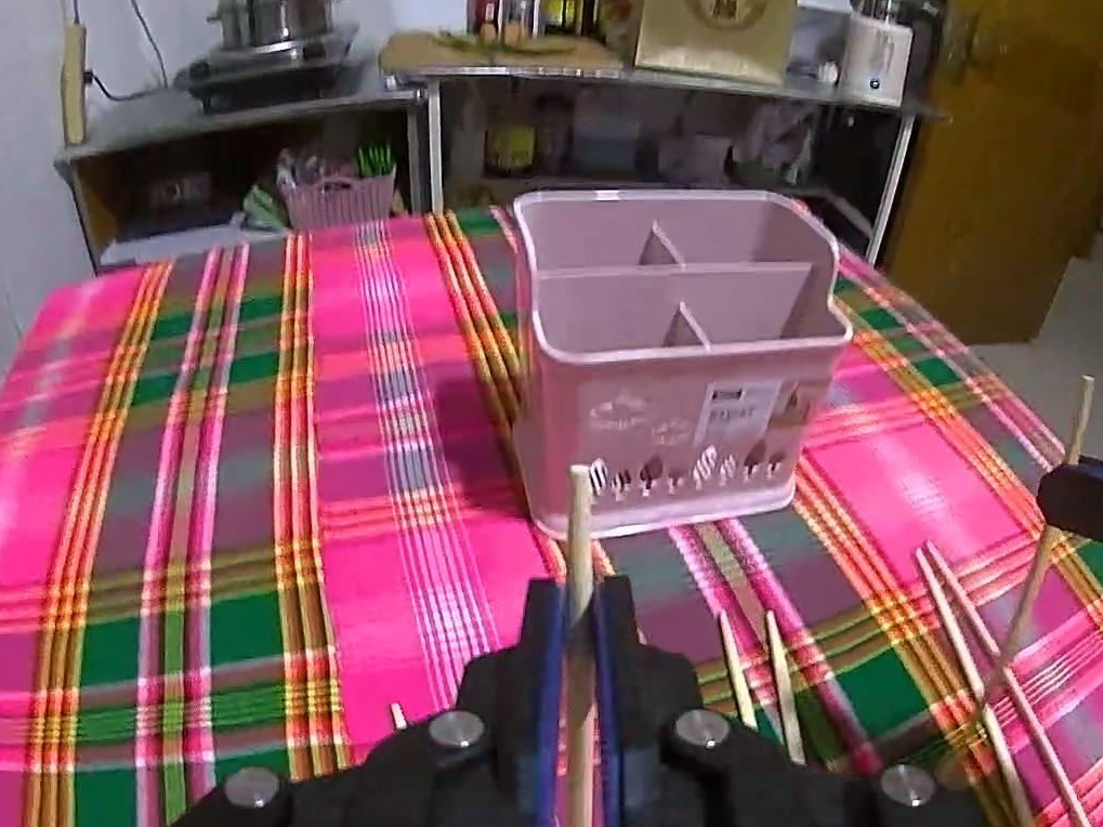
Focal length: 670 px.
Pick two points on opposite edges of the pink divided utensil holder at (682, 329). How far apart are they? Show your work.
True size ≈ 17.0 cm
Opposite edges: (682, 191), (683, 522)
Size in pixels = √((683 − 682)² + (522 − 191)²) = 331 px
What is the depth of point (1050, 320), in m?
2.05
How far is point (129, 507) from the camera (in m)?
0.32
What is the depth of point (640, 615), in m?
0.29
